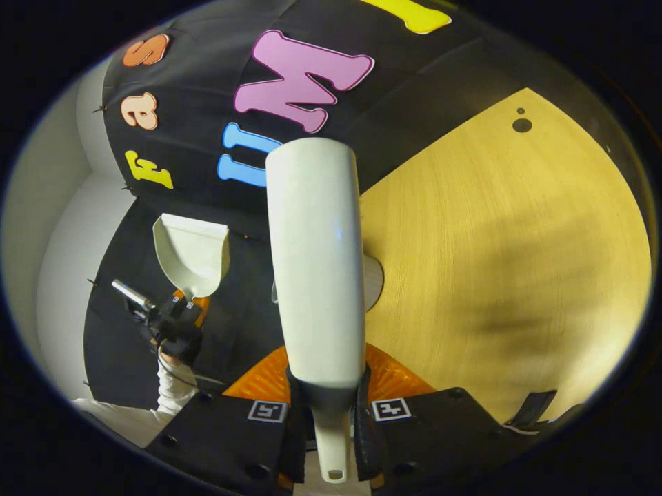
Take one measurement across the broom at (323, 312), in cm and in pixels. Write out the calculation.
Physical size: about 3.6 cm
Opposite edges: (280, 316), (366, 309)
Apparent size = sqrt((366 - 280)^2 + (316 - 309)^2) = 86 px
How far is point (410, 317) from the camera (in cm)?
44.5
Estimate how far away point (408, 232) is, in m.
0.56
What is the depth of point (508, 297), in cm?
25.3
